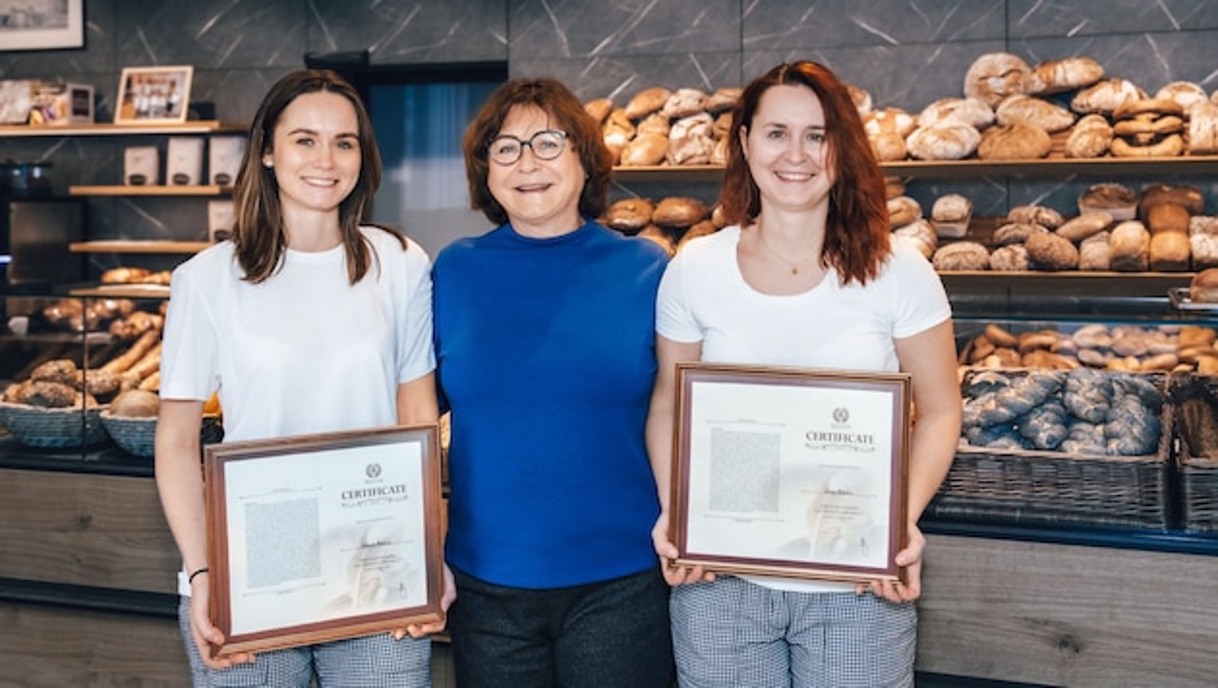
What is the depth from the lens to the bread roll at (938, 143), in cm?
475.8
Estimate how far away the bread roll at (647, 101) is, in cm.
535.2
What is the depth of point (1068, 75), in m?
4.773
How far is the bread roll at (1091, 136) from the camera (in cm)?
463.3
